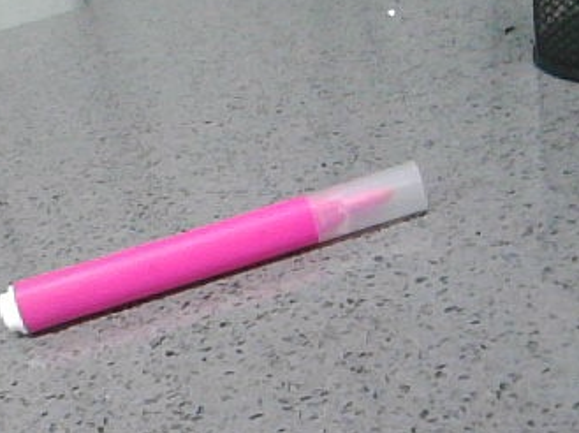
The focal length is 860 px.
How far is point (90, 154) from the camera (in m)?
0.37
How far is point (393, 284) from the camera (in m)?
0.24
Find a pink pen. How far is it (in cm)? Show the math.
Position in the image: (53, 298)
Opposite edges: (0, 314), (423, 186)
Span in pixels = √((423 - 0)² + (314 - 186)²) = 442 px
True span ≈ 13.3 cm
Distance = focal length · true span / span in pixels = 860 · 13.3 / 442 = 25.9 cm
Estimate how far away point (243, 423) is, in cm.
20.8
